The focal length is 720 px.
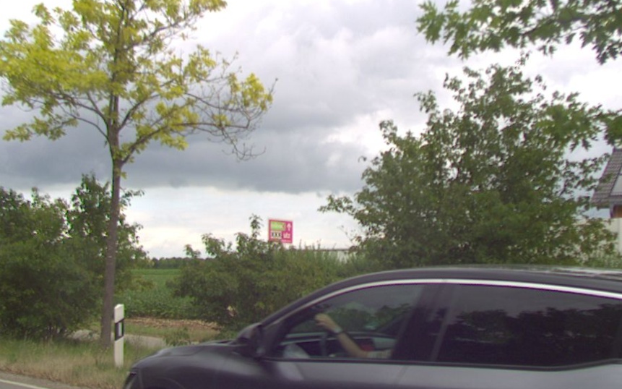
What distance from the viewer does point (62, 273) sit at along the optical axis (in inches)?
489

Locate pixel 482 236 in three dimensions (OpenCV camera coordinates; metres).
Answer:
(1.93, 0.46, 8.23)

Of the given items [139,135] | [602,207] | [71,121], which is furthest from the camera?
[139,135]

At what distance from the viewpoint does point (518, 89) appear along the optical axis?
920cm

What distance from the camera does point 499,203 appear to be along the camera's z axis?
7064mm

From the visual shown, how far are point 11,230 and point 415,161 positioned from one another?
751 centimetres

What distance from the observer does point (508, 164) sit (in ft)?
27.5

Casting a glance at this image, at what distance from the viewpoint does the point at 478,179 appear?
864 centimetres

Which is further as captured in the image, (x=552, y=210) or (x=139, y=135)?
(x=139, y=135)

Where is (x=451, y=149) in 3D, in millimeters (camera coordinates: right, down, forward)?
(1589, -487, 8283)

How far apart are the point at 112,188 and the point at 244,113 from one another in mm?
2552

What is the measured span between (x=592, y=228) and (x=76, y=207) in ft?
28.4

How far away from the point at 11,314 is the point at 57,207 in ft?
9.01

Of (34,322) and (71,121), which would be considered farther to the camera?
(34,322)

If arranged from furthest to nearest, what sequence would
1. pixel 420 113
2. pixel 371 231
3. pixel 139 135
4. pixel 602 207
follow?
pixel 139 135 > pixel 371 231 > pixel 420 113 > pixel 602 207

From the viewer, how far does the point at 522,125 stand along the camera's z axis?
8353 millimetres

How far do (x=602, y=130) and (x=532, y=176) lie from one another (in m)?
1.50

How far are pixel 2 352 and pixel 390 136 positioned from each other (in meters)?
7.60

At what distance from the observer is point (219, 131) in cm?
1242

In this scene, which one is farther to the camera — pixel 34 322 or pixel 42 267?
pixel 34 322

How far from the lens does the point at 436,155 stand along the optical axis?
8713 mm

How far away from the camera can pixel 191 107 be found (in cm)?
1312

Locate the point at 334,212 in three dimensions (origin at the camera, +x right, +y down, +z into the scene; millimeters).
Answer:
(275, 227, 8832)
